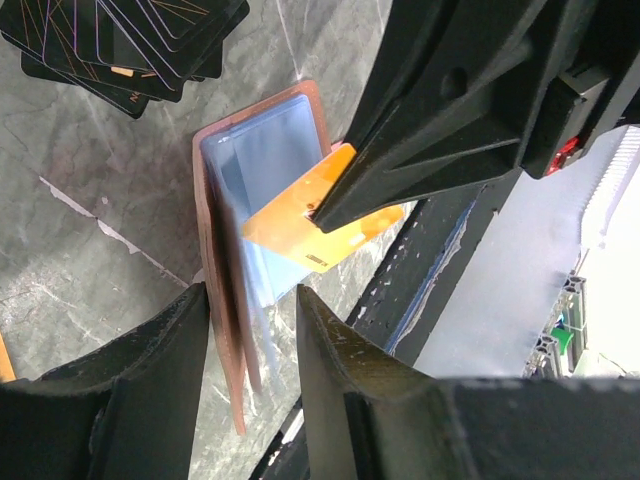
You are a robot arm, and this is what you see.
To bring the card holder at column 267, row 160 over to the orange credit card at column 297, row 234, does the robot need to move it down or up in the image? Down.
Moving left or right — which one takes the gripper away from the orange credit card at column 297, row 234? Left.
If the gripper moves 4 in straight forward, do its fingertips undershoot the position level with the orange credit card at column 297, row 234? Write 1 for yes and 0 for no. 0
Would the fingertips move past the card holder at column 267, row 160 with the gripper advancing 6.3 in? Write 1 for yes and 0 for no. 1
